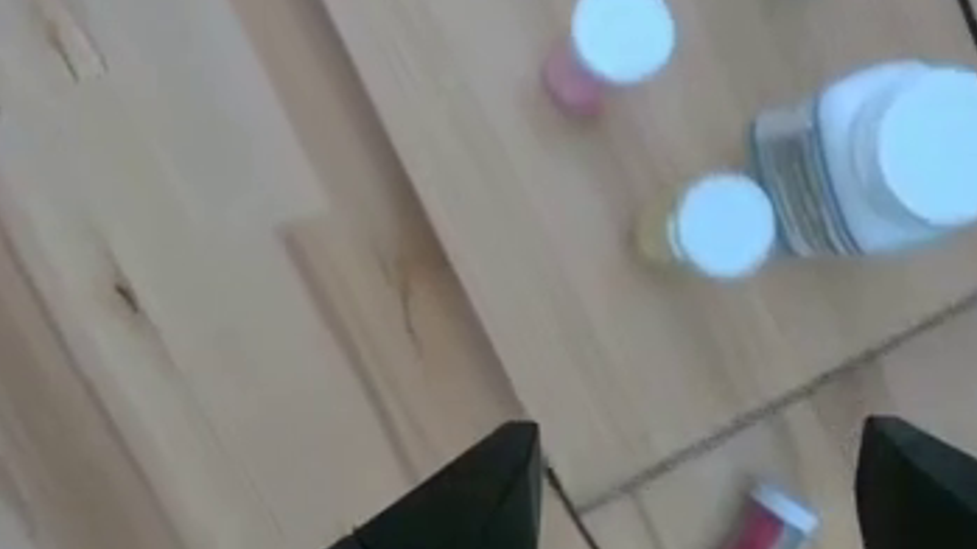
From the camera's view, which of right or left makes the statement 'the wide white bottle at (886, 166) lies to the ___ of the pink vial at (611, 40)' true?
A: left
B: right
B
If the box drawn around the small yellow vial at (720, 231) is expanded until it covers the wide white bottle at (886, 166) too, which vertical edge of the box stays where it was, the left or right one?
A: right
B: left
B
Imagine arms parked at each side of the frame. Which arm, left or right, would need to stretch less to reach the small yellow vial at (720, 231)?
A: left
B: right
B
